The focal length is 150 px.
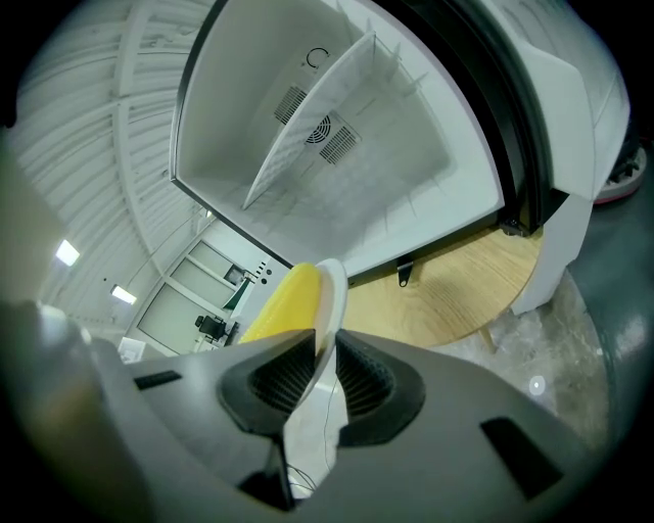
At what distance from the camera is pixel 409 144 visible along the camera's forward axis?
0.871ft

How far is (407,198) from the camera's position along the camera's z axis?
0.303 metres

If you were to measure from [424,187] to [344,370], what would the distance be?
34.9cm

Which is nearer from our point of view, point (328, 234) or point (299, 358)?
point (299, 358)

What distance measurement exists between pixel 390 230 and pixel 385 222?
3.7cm

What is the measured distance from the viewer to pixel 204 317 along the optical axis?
12.211 ft

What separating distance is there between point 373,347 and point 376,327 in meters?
0.197

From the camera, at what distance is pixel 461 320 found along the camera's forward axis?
0.155m

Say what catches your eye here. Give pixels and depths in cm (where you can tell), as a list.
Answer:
- plate (330, 297)
- wire shelf (306, 134)
- corn (282, 301): 12.6 cm

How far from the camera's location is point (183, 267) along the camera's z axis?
3820 mm

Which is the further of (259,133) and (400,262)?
(259,133)

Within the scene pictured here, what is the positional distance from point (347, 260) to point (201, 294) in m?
5.429

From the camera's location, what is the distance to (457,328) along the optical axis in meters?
0.154

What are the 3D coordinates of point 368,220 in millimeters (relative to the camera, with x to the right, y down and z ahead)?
(105, -102, 381)

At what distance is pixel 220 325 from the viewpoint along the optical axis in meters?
3.749

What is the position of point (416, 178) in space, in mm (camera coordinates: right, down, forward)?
(207, -190, 305)

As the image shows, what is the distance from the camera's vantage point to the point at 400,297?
253mm

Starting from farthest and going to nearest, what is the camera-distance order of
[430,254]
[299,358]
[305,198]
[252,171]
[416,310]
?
[305,198]
[252,171]
[430,254]
[416,310]
[299,358]
